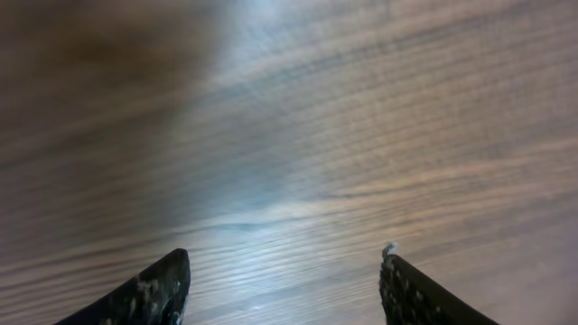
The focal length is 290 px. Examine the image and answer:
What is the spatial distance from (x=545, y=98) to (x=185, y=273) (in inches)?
9.91

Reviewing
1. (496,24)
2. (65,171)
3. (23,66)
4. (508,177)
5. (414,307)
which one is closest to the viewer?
(414,307)

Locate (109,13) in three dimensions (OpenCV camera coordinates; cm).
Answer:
(-7.5, -6.2, 12.0)

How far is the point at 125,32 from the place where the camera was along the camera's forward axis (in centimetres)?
12.4

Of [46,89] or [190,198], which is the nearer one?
[46,89]

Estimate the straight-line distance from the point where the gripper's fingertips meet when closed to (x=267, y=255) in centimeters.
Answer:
10.3

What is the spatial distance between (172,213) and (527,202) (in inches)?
10.99

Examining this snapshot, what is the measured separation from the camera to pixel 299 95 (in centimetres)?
15.5

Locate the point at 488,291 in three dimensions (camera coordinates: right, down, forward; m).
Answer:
(0.195, 0.126, 0.286)

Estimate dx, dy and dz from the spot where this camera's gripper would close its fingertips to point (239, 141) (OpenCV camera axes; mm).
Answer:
(-26, -45, 62)

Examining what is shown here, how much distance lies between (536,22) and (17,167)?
11.44 inches

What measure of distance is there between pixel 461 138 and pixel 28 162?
246mm

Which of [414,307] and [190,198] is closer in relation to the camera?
[414,307]

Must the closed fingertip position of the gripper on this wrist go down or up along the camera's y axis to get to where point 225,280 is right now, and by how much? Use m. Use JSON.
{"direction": "down", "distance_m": 0.044}

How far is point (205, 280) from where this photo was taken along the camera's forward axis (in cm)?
18.9

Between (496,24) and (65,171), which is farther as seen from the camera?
(496,24)

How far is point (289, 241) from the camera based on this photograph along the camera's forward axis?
0.636 ft

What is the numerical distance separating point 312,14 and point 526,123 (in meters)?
0.177

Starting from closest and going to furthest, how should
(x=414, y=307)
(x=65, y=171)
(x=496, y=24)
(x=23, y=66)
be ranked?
(x=414, y=307) → (x=23, y=66) → (x=65, y=171) → (x=496, y=24)

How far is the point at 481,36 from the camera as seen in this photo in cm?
17.0

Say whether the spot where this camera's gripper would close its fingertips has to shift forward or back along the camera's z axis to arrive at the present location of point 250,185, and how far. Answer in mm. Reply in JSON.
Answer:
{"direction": "forward", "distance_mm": 74}

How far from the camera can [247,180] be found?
0.168 m

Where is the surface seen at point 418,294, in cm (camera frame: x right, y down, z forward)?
(3.1, 3.2, 7.0)

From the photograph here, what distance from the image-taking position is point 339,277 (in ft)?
0.724

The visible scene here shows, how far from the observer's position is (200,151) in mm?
154

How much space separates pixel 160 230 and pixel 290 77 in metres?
0.112

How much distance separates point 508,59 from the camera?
0.181 metres
